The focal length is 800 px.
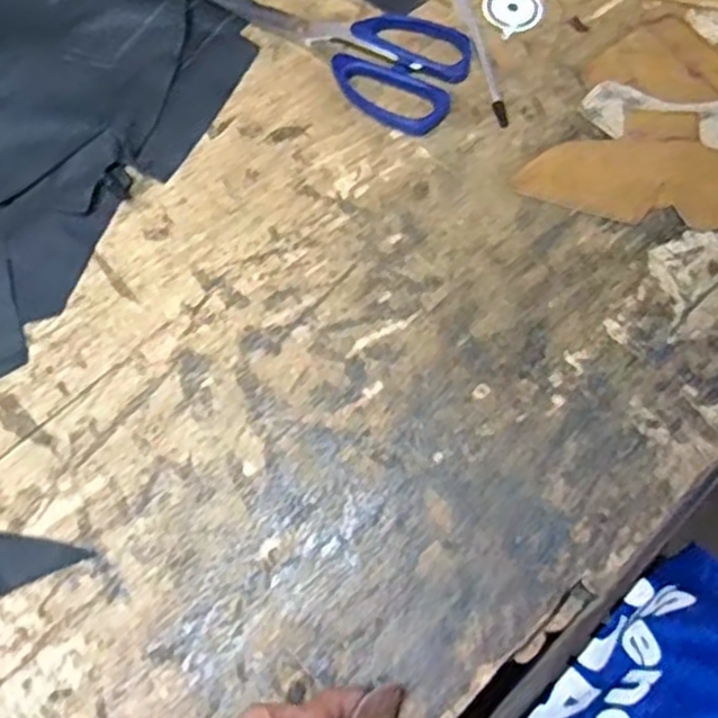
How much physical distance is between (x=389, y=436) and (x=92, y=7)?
320 mm

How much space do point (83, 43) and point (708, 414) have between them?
422mm

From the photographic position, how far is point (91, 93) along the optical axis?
471 mm

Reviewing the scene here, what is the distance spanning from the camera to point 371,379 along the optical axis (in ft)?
1.414

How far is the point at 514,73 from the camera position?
1.611 ft

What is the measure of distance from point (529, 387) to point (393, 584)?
12.2cm

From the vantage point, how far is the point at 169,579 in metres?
0.400

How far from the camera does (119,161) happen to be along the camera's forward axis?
46.5 cm

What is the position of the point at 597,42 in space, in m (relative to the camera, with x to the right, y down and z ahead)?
(0.158, -0.210, 0.497)

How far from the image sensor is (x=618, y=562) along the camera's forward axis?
397 mm

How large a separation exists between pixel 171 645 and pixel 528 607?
16.7 centimetres

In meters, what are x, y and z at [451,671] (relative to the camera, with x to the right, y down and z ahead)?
(0.044, 0.142, 0.384)

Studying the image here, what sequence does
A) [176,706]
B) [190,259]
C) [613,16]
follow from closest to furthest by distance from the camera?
1. [176,706]
2. [190,259]
3. [613,16]

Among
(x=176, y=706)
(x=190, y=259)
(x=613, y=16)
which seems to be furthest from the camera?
(x=613, y=16)

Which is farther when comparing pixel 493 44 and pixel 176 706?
pixel 493 44

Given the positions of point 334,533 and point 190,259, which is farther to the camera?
point 190,259

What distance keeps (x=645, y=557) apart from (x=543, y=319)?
0.437 feet

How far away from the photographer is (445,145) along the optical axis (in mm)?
476

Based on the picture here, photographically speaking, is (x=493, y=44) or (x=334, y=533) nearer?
(x=334, y=533)

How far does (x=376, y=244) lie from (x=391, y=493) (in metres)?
0.141

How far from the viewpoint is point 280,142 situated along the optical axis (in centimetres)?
48.0

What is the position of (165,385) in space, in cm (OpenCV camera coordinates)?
(-10.0, 1.2, 43.1)

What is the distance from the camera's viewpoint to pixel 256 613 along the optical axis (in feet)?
1.294
